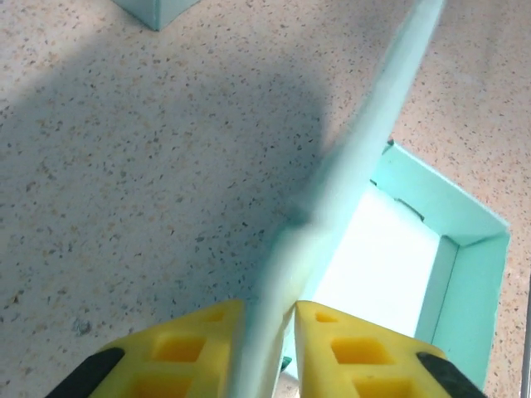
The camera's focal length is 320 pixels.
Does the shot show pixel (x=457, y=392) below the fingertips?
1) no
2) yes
2)
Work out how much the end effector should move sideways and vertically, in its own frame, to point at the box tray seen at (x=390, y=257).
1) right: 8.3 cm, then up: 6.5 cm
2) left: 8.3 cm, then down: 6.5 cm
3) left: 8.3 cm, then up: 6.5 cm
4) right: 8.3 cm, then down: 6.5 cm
4)
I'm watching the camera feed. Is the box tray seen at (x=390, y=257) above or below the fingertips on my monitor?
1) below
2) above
2)
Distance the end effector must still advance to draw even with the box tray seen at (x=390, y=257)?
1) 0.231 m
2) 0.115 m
2)
